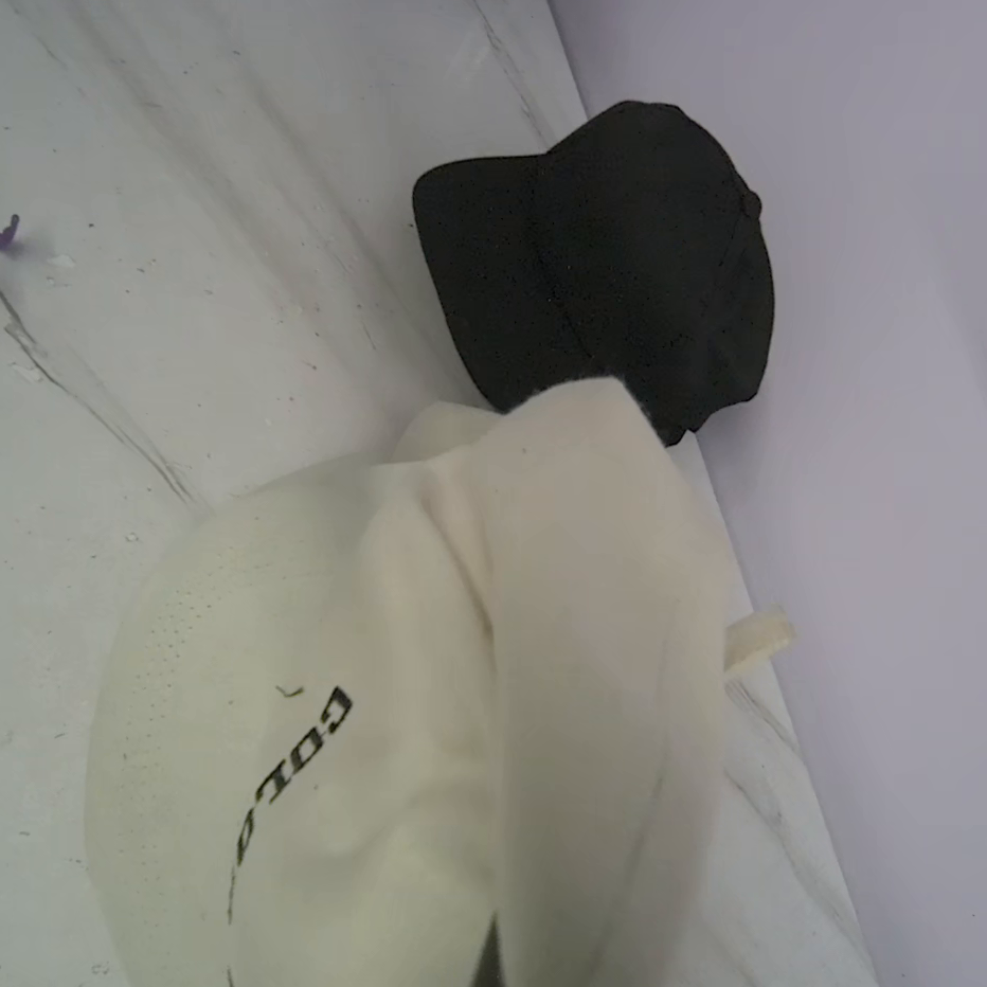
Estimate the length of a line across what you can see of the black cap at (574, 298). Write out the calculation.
True size ≈ 20.5 cm
Edges: (455, 340), (760, 233)
Size in the image = √((760 - 455)² + (340 - 233)²) = 323 px
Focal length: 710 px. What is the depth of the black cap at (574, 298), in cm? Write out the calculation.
Distance from the camera = focal length · true size / size in the image = 710 · 20.5 / 323 = 45.1 cm
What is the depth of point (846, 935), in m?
0.51
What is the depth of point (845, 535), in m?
0.52
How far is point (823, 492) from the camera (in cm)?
53.2
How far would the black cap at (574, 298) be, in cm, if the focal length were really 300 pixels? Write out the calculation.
Distance from the camera = focal length · true size / size in the image = 300 · 20.5 / 323 = 19.0 cm
